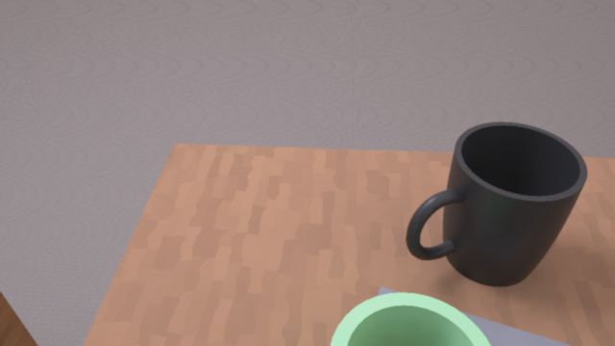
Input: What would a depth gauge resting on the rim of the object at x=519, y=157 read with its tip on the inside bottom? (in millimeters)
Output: 93
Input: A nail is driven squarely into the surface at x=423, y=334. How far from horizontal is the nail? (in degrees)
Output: 0
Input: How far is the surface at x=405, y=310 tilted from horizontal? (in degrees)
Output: 90
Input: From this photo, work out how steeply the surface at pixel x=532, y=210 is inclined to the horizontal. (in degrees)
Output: 90
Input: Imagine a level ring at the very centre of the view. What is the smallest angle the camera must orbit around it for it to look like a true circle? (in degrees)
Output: 49
